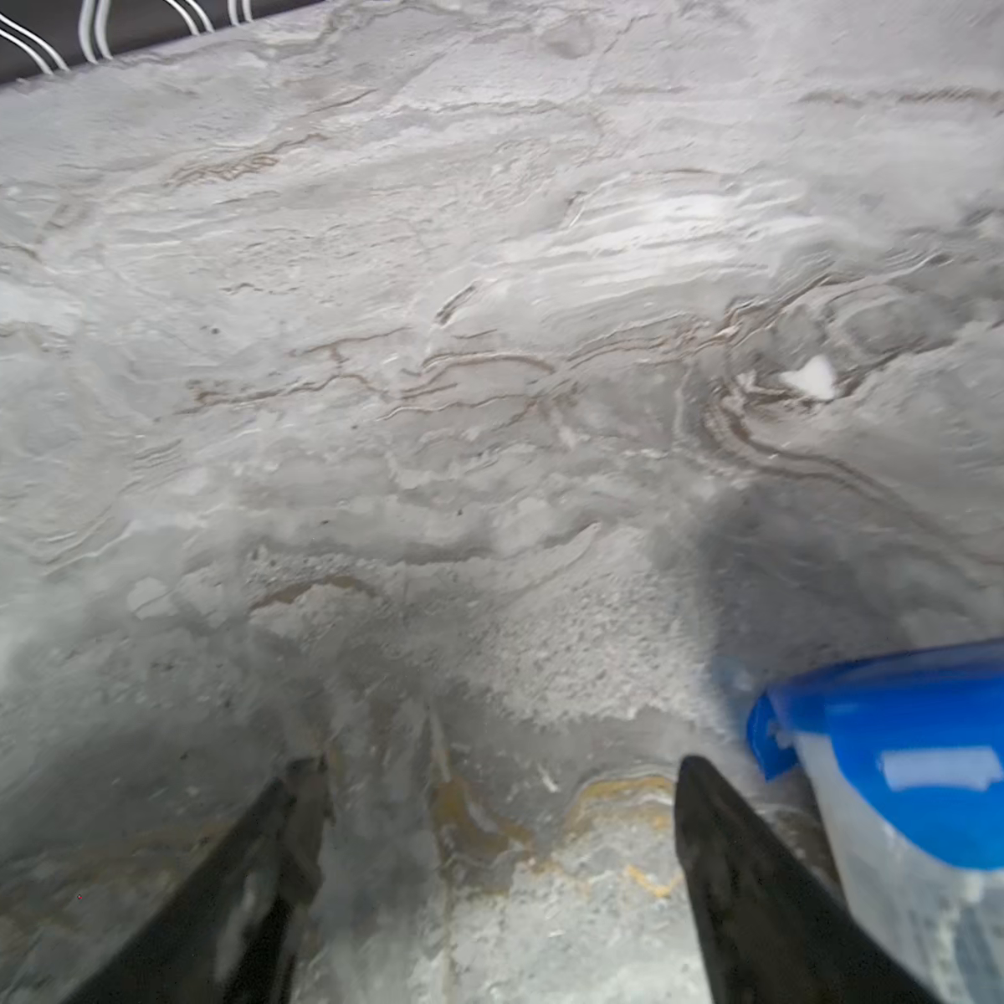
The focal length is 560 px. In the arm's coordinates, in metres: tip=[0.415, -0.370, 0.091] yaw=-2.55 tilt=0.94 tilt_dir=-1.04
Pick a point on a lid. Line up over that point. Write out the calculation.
Lid: pixel (931, 719)
Spot straight below the gripper: (479, 788)
Offset right in the image: about 0.076 m
Offset up in the image: about 0.011 m
Image right, in the arm's axes = (cos(yaw), sin(yaw)) = (cos(-2.55), sin(-2.55)) = (-0.830, -0.558)
Image up, in the arm's axes = (-sin(yaw), cos(yaw)) = (0.558, -0.830)
Move = offset right * image right + offset up * image up = 0.076 * (-0.830, -0.558) + 0.011 * (0.558, -0.830) = (-0.057, -0.052) m
Target = tip + move = (0.415, -0.370) + (-0.057, -0.052) = (0.358, -0.422) m
Length of the move = sqrt((-0.057)^2 + (-0.052)^2) = 0.077 m
Already lined up (within 0.02 m)? 0.077 >= 0.02, so no
